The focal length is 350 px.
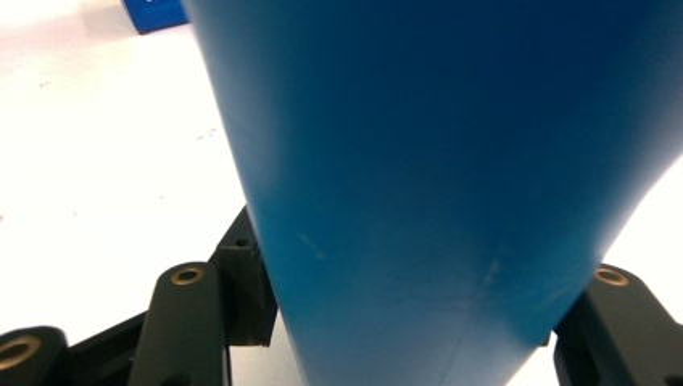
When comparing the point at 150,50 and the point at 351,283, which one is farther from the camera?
the point at 150,50

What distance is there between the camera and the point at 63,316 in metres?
0.15

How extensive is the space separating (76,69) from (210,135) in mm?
167

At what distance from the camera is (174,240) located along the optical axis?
0.577ft

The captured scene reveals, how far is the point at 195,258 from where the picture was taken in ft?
0.55

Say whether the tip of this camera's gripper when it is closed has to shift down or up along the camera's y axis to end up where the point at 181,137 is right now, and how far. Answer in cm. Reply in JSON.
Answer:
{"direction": "up", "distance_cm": 4.6}

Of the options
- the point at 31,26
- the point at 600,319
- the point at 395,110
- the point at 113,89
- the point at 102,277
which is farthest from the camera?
the point at 31,26

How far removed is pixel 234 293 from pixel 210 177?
0.14m

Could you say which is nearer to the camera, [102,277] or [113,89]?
[102,277]

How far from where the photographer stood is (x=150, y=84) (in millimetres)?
277

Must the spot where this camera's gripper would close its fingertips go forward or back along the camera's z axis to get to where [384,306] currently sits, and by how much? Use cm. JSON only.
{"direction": "back", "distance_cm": 4.9}

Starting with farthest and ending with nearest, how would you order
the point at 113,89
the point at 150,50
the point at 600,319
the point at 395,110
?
1. the point at 150,50
2. the point at 113,89
3. the point at 600,319
4. the point at 395,110

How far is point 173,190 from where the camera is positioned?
0.20 metres

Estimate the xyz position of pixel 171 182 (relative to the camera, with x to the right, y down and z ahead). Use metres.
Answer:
(-0.099, -0.007, 0.204)

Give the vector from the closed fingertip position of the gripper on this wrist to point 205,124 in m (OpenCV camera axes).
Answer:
(-0.102, -0.056, 0.128)

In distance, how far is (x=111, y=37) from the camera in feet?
1.11

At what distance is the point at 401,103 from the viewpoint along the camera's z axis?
3.5 centimetres

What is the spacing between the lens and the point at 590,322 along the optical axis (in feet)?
0.21

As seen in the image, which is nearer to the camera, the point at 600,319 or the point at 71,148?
the point at 600,319

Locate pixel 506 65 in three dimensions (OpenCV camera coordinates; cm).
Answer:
(1.4, -1.1, 3.0)

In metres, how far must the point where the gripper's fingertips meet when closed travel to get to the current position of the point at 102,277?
0.14

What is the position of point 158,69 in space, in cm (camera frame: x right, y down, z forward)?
(-15.3, -10.4, 29.2)

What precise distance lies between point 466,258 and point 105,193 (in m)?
0.21

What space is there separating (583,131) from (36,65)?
410 mm

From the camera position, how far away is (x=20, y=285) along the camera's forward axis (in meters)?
0.16
